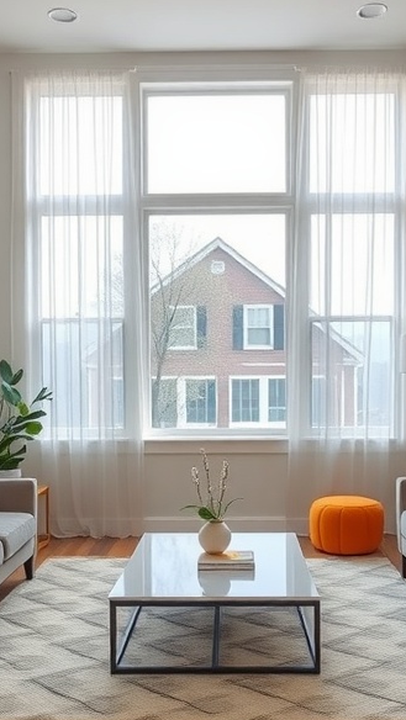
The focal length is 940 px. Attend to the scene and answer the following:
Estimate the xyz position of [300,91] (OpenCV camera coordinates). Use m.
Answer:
(0.70, -1.91, 6.82)

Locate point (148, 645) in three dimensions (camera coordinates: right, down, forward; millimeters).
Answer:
(-236, 1238, 4002)

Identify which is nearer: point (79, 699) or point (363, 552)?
point (79, 699)

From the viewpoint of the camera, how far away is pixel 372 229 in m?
6.74

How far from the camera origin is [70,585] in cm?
523

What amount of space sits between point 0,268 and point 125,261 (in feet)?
2.98

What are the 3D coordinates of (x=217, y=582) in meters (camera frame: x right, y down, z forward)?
(0.06, 0.93, 3.87)

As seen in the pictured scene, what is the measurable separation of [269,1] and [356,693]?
13.9ft

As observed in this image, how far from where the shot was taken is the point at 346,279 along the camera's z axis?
6755mm

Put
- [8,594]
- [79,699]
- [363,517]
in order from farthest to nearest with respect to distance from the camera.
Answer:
[363,517], [8,594], [79,699]

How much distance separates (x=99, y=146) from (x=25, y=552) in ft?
10.1

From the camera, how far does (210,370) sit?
6.97m

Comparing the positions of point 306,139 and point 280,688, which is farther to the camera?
point 306,139

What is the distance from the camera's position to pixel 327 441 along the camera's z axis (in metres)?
6.69

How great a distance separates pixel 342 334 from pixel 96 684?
12.5 ft

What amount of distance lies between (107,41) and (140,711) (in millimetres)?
4833

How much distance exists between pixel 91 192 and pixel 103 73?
2.78 ft

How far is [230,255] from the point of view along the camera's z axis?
698 centimetres

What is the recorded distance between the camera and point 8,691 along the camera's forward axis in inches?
136

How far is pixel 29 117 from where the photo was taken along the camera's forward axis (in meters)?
6.85

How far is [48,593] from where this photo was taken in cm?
503

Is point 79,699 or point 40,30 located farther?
point 40,30

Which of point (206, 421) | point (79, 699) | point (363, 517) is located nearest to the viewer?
point (79, 699)
